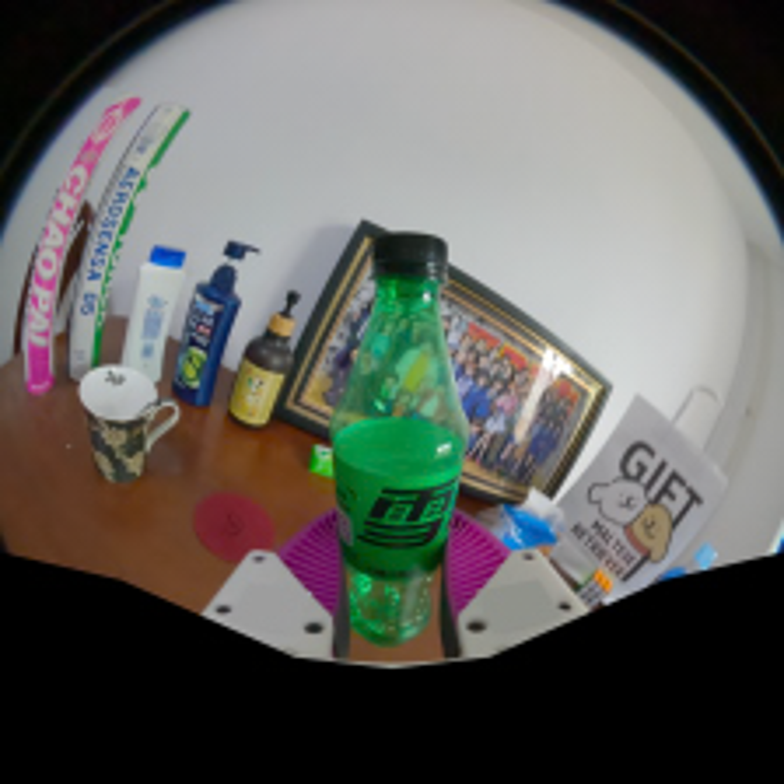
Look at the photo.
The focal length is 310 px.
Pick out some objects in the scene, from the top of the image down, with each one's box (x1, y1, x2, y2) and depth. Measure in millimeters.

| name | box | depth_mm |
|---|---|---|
| framed group photo | [276, 220, 609, 504] | 556 |
| blue pump bottle | [172, 242, 259, 406] | 341 |
| white bottle | [122, 245, 186, 382] | 297 |
| brown pump bottle | [228, 290, 301, 427] | 387 |
| small green box | [308, 444, 332, 480] | 426 |
| red round coaster | [192, 494, 273, 564] | 259 |
| blue plastic packet | [500, 504, 556, 550] | 419 |

